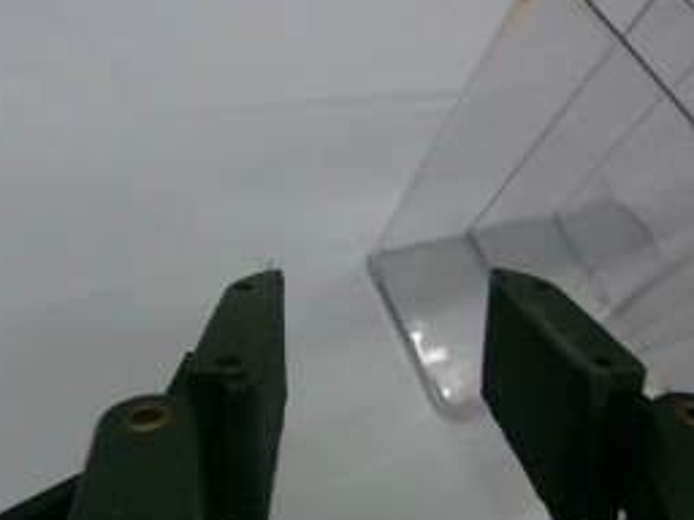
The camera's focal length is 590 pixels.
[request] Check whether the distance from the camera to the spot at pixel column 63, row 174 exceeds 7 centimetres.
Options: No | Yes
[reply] Yes
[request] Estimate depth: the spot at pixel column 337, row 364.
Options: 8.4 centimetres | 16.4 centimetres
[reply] 16.4 centimetres
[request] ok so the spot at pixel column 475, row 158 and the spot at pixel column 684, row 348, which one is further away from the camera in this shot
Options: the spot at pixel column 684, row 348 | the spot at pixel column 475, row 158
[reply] the spot at pixel column 684, row 348
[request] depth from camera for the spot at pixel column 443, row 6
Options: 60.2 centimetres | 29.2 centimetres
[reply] 29.2 centimetres
